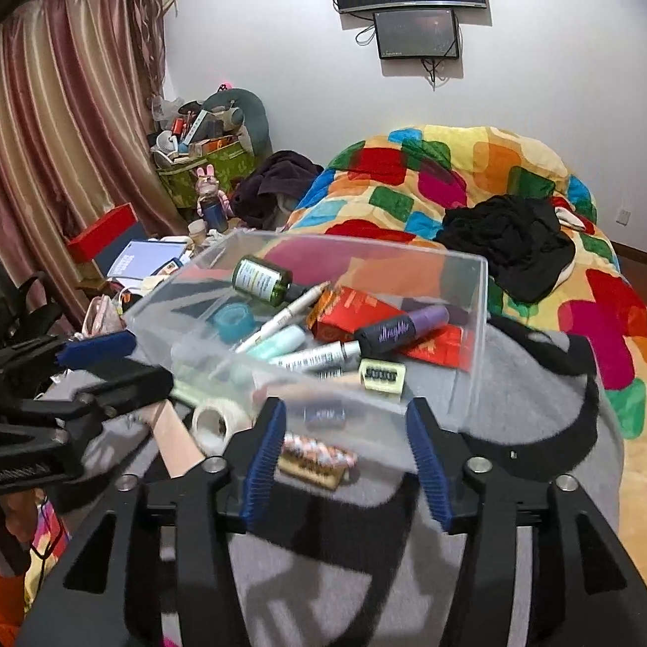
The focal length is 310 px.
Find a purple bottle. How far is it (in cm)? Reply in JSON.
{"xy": [380, 338], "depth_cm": 22.7}
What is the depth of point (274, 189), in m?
0.89
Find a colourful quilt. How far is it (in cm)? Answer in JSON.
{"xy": [389, 187], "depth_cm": 70.1}
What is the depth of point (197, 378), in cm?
21.4
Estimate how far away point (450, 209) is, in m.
0.67
